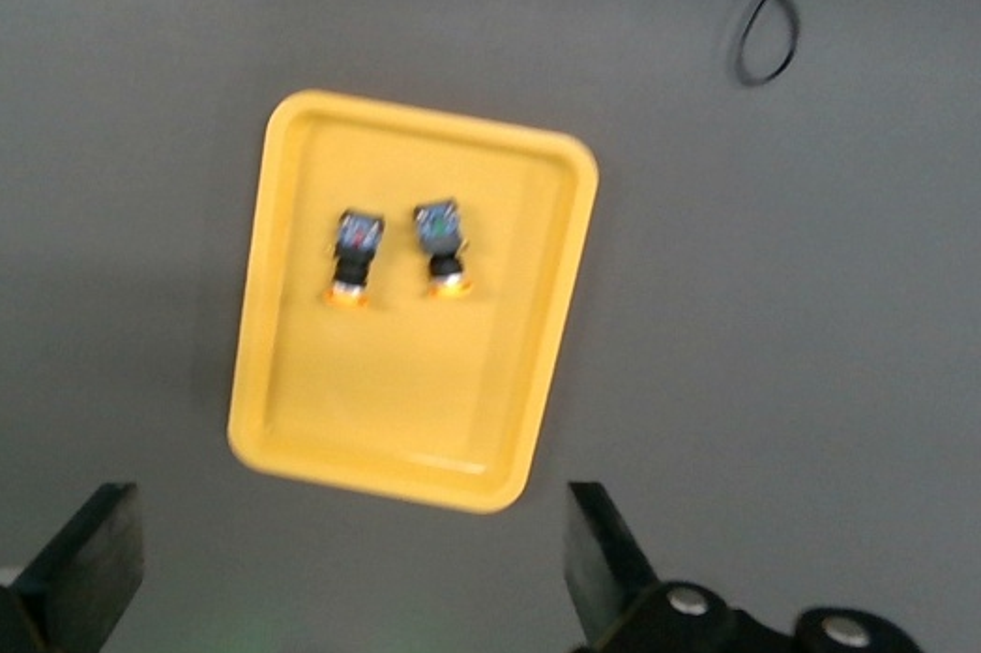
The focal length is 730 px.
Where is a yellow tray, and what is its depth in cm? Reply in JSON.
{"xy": [401, 420], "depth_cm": 65.5}
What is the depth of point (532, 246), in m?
0.61
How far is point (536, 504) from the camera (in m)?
0.67
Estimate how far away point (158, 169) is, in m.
0.62
